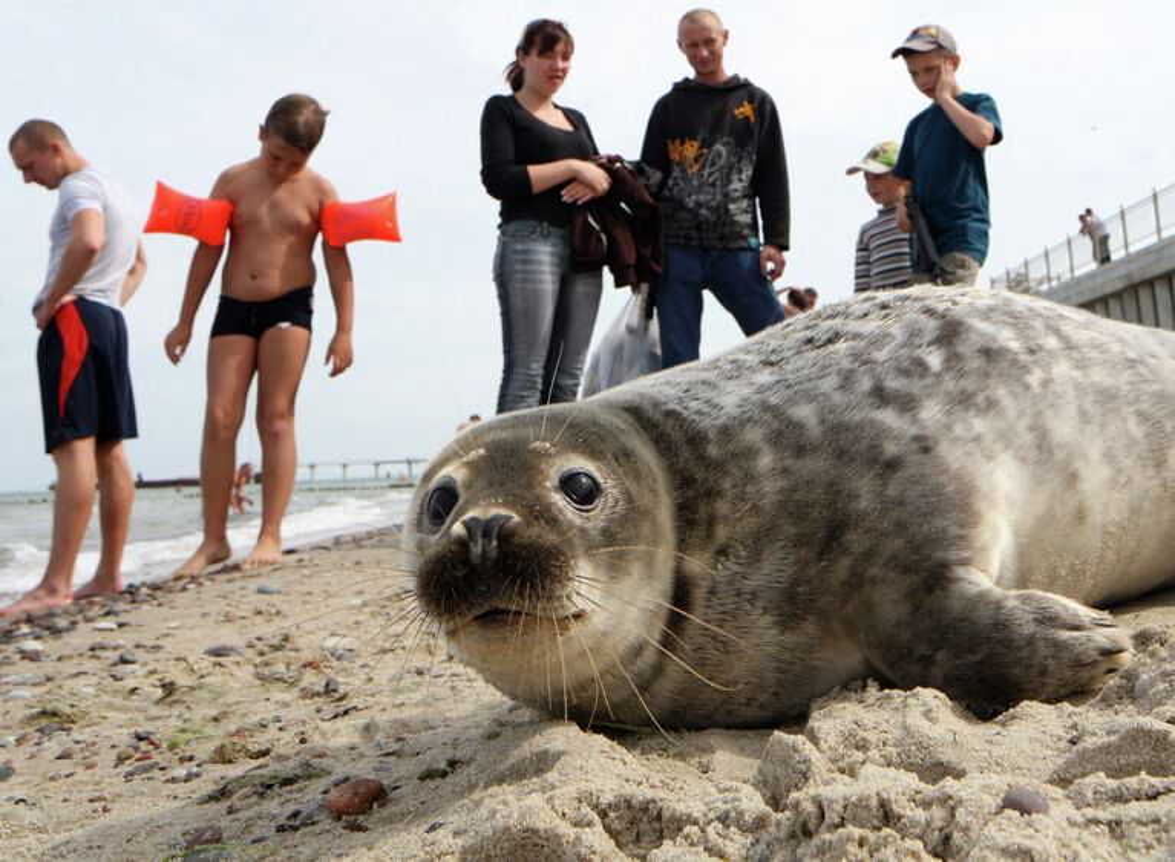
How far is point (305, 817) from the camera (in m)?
2.018
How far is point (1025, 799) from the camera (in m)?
1.324
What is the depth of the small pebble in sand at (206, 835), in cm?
197.1
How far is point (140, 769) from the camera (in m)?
2.617
